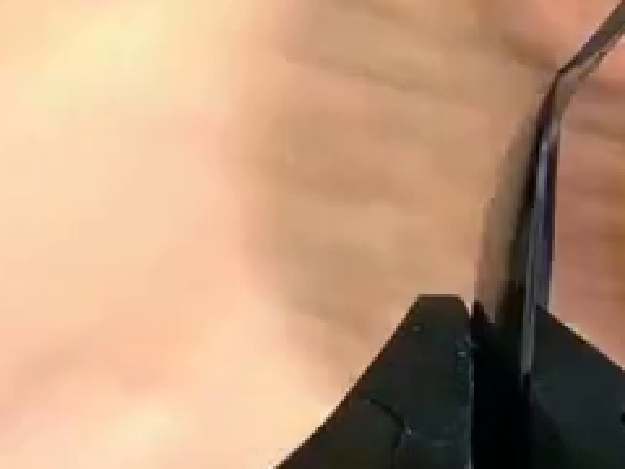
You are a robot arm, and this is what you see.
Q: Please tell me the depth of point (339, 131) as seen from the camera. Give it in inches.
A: 15.8 in.
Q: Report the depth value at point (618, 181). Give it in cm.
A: 35.9 cm, roughly.
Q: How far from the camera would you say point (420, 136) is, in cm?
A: Roughly 40.4 cm from the viewpoint.
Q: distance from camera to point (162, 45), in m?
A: I'd say 0.404 m.
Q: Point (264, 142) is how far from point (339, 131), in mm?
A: The distance is about 36 mm.
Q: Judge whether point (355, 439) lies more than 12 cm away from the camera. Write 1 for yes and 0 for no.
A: 0
